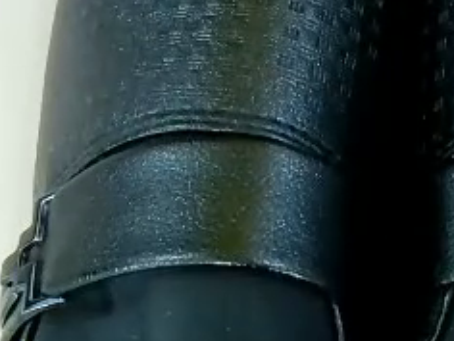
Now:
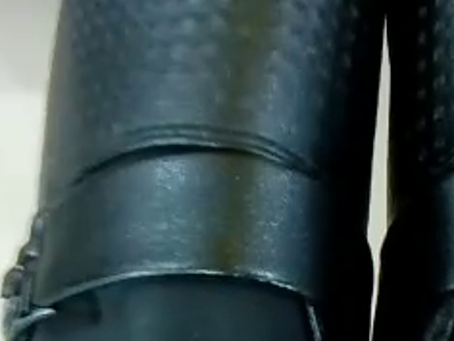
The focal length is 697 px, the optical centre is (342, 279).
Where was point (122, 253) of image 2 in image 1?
moved
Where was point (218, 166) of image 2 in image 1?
moved
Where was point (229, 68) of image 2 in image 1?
moved
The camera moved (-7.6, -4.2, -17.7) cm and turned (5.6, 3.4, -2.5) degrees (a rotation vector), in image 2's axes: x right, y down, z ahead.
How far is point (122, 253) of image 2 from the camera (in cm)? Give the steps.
In image 1: it moved, so can't triangulate
Depth by eye ≈ 10.6 cm
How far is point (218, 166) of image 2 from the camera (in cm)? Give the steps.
In image 1: it moved, so can't triangulate
Depth by eye ≈ 11.0 cm
